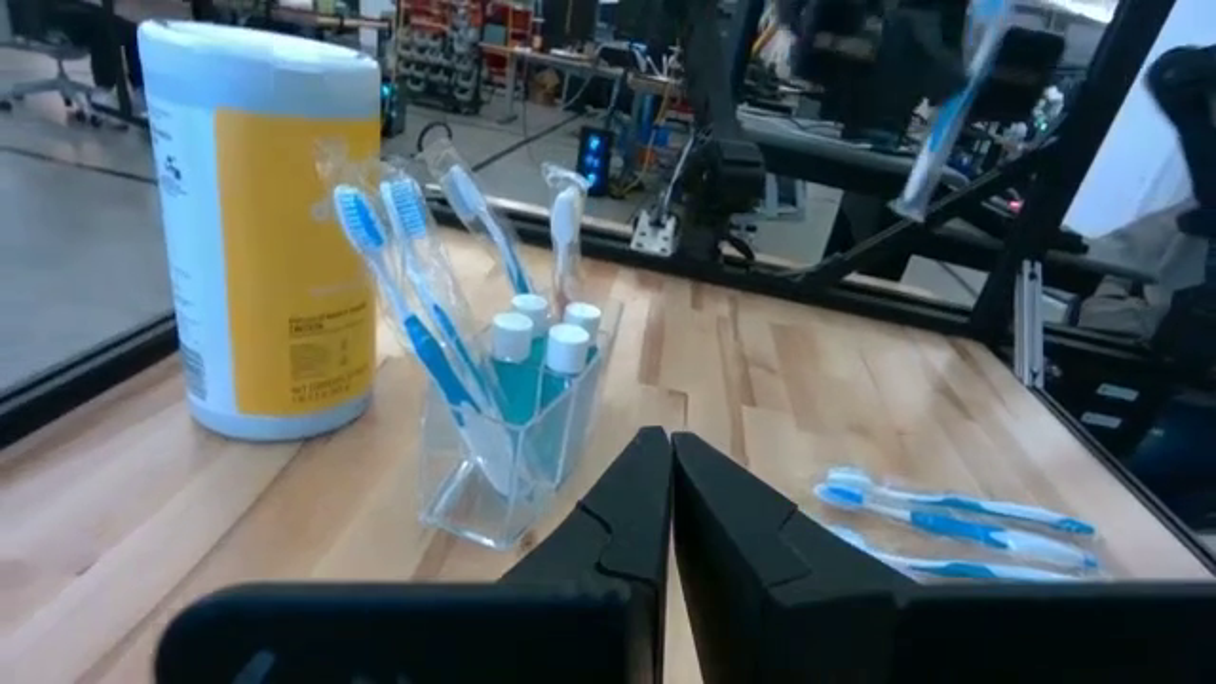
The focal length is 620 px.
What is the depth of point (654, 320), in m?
0.667
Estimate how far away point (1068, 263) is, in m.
1.014
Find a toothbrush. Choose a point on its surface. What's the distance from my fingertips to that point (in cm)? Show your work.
Where the fingertips would meet: at (670, 455), depth ≈ 11.0 cm
Toothbrush: at (1028, 544), depth ≈ 42.0 cm
Ahead = object depth - fingertip depth = 42.0 - 11.0 = 31.0 cm
Right of the fingertips ≈ 27.6 cm
Down from the fingertips ≈ 11.6 cm
Straight-line distance = √(ahead² + right² + down²) = √(31.0² + 27.6² + 11.6²) = 43.1 cm
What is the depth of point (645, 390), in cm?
53.1
